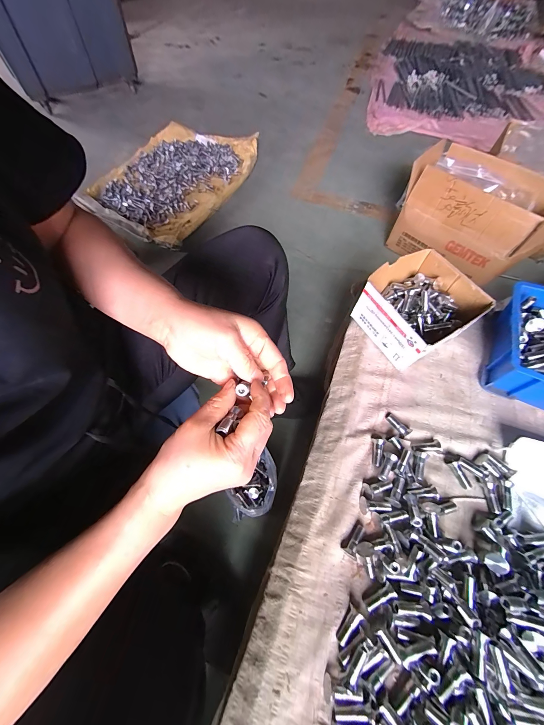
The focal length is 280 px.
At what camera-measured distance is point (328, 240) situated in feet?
3.429

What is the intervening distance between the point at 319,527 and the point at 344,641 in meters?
0.099

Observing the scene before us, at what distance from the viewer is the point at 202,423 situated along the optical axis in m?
0.223

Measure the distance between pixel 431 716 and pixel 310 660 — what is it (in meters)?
0.114

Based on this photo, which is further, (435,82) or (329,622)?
(435,82)

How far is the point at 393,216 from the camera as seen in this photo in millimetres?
1141

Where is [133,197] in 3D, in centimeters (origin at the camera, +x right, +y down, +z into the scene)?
(-54.5, -64.8, 109.5)

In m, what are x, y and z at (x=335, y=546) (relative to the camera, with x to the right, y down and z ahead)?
(0.074, 0.215, 0.325)

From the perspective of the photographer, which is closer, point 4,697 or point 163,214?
point 4,697

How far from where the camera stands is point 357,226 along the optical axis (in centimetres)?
109.7

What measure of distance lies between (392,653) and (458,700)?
6.0 centimetres

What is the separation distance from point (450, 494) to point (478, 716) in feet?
0.621

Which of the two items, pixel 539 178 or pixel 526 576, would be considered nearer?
pixel 526 576

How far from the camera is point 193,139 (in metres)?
1.311

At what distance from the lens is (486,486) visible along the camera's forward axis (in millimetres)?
363

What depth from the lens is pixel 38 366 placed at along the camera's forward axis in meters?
0.201

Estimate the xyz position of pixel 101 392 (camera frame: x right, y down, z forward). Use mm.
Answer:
(-203, 36, 331)

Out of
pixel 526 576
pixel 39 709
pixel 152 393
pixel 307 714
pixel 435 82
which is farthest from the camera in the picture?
pixel 435 82

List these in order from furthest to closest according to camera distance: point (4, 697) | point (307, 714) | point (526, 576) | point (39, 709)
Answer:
point (526, 576) → point (307, 714) → point (39, 709) → point (4, 697)

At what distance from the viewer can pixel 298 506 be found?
360 millimetres

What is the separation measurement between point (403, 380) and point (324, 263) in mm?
661

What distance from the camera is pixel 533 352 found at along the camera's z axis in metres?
0.380

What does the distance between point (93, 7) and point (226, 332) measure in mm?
2136
